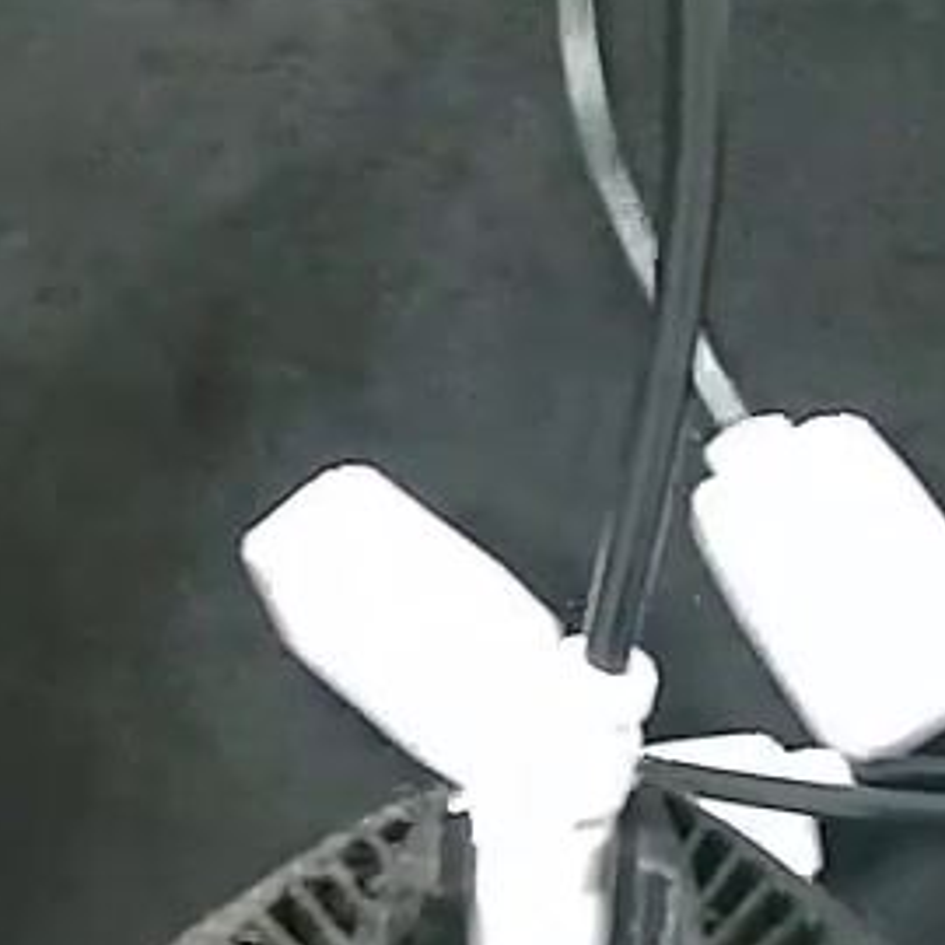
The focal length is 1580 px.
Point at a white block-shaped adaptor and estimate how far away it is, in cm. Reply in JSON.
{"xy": [848, 579], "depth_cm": 23.5}
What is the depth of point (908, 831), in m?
0.244
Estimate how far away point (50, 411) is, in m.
0.271
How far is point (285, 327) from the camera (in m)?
0.272
